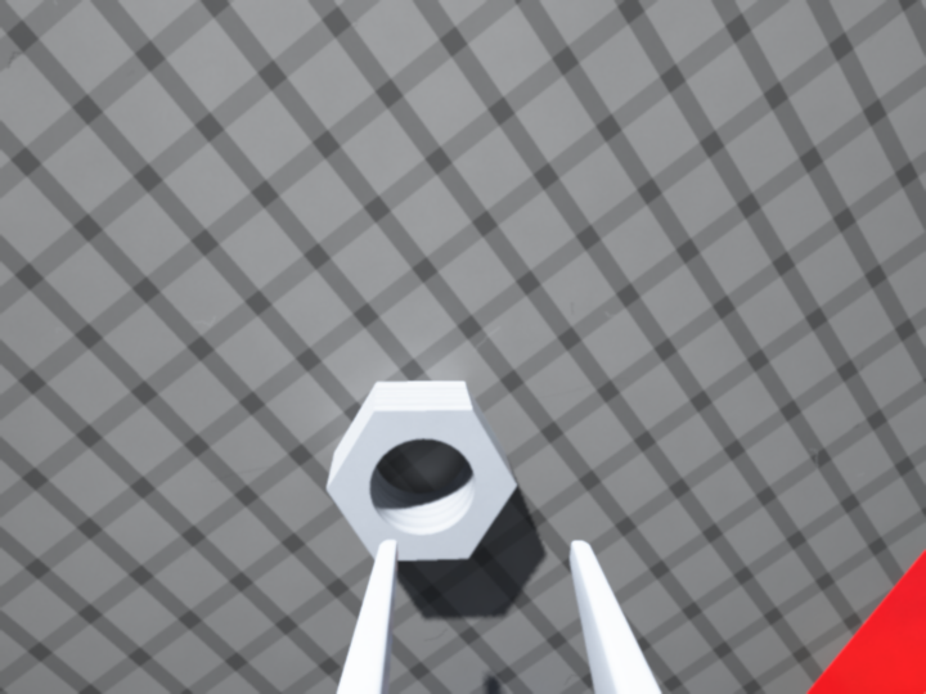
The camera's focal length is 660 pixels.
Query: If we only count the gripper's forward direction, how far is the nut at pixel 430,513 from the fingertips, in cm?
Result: Approx. 3.0 cm.
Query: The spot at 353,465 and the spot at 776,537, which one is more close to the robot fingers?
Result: The spot at 353,465.
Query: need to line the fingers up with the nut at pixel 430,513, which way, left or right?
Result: Left.
